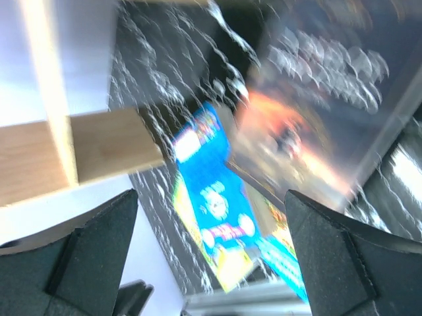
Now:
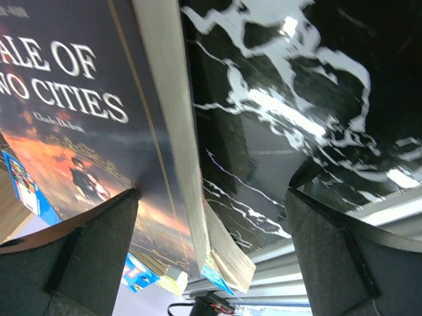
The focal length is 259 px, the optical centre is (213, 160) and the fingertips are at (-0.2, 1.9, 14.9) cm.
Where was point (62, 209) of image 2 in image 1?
[239, 154]
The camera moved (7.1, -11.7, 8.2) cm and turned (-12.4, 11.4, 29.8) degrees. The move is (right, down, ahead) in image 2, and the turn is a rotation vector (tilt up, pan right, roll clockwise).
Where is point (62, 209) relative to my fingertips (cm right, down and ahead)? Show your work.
Match in image 1: (239, 154)
Lens distortion: small
Without the rotation = (239, 154) rotated by (12.4, -11.4, -29.8) degrees = (168, 100)
Shift in y = 100 - 209 = -109 px
Pixels from centre = 100 - 160 = -60 px
Depth = (focal length × move down - pixels from centre × move ahead) / shift = (259 × (-11.7) - (-60) × 8.2) / (-109) = (-3030.3 - (-492)) / (-109) = -2538.3 / (-109) = 23.3 cm
Right of the camera = (x - centre x) × depth / focal length = (62 - 213) × 23.3 / 259 = -13.6 cm
Down from the camera = (y - centre y) × depth / focal length = (209 - 160) × 23.3 / 259 = 4.4 cm
Offset = (right, down, depth) - fingertips = (-13.6, 4.4, 23.3) - (-0.2, 1.9, 14.9) = (-13.4, 2.5, 8.4) cm
Between the fingers? no
